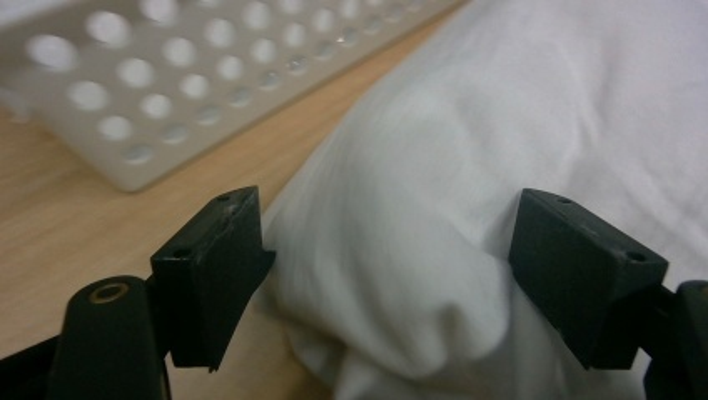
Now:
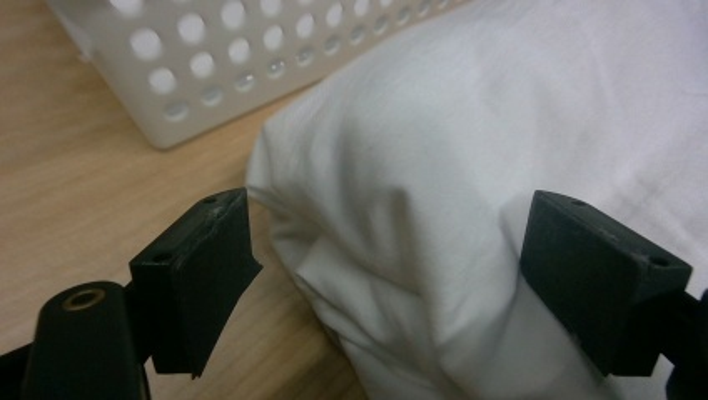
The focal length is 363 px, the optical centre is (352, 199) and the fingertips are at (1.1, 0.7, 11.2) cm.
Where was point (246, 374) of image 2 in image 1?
out of view
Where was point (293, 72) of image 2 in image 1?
[259, 97]
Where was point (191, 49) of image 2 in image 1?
[141, 91]
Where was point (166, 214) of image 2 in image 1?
[138, 260]
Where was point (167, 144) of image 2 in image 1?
[135, 186]
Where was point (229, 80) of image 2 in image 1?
[190, 116]
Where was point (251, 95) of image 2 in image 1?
[217, 127]
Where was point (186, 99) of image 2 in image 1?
[145, 141]
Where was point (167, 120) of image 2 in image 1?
[130, 164]
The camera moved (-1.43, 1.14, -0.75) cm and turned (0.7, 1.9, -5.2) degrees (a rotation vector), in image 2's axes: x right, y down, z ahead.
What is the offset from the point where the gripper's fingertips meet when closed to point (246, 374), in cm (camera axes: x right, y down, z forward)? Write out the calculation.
Same point in image 1: out of view, so can't triangulate
Estimated depth ≈ 11.8 cm
Right of the camera = (x - centre x) · depth / focal length = (246 - 352) · 11.8 / 363 = -3.4 cm
Down from the camera = (y - centre y) · depth / focal length = (374 - 199) · 11.8 / 363 = 5.7 cm
From the fingertips = (right, down, depth) - fingertips = (-3.4, 5.7, 11.8) - (1.1, 0.7, 11.2) = (-4.5, 5.0, 0.6) cm
Between the fingers? no
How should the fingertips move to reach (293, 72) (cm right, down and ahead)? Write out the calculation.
Same point in image 1: (259, 97)
Lens distortion: small
Without the rotation = (259, 97) rotated by (-0.7, -1.9, 5.2) degrees = (256, 92)
Disparity in x = 256 - 293 = -37 px
Pixels from centre = 256 - 352 = -96 px
Depth = (focal length · move right - pixels from centre · move ahead) / disparity = (363 · (-1.43) - (-96) · (-0.75)) / (-37) = (-519.09 - 72) / (-37) = -591.09 / (-37) = 16.0 cm
Right of the camera = (x - centre x) · depth / focal length = (293 - 352) · 16.0 / 363 = -2.6 cm
Down from the camera = (y - centre y) · depth / focal length = (72 - 199) · 16.0 / 363 = -5.6 cm
From the fingertips = (right, down, depth) - fingertips = (-2.6, -5.6, 16.0) - (1.1, 0.7, 11.2) = (-3.7, -6.3, 4.8) cm
Between the fingers? no
